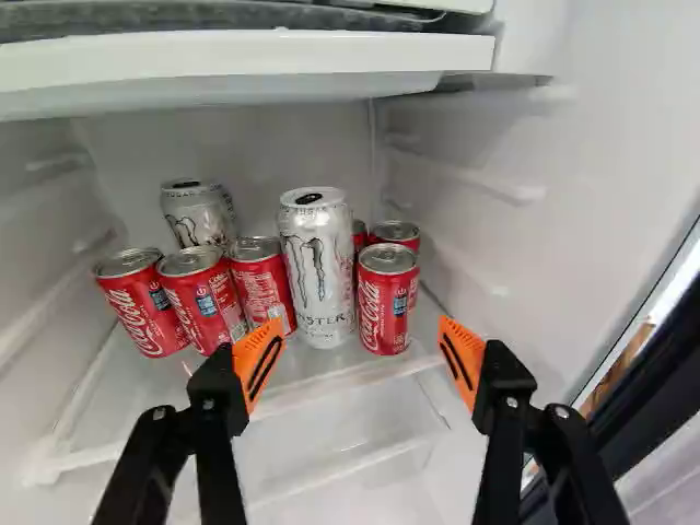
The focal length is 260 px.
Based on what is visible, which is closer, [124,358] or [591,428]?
[591,428]

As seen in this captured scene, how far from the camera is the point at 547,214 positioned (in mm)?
179

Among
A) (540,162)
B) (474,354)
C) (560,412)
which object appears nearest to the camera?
(560,412)

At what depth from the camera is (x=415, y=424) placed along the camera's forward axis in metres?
0.380

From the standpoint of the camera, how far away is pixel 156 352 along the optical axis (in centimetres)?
26.2

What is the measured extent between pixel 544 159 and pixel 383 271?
0.137m

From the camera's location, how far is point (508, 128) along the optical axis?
194 millimetres

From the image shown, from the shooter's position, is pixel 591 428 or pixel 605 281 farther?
pixel 591 428

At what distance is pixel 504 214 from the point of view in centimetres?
21.3

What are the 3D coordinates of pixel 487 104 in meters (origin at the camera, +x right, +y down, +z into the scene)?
(0.101, -0.137, 0.207)

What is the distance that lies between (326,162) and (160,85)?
12.55 inches

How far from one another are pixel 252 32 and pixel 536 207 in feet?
0.645

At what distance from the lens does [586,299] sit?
165 mm

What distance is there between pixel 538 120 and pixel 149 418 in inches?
10.62

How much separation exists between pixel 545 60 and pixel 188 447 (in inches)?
10.83

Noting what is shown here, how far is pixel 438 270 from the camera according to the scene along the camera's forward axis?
0.321 meters

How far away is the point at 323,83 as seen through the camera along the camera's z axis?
0.461 ft

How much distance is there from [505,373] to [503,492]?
0.051 m

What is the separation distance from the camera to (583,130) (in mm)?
148

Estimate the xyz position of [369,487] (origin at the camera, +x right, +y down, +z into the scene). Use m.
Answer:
(0.014, 0.385, 0.466)

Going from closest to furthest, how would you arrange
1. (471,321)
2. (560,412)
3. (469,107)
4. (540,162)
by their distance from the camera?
(560,412)
(540,162)
(469,107)
(471,321)

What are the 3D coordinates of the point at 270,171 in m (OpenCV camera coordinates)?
(-0.139, -0.159, 0.400)

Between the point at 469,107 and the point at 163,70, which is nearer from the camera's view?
the point at 163,70
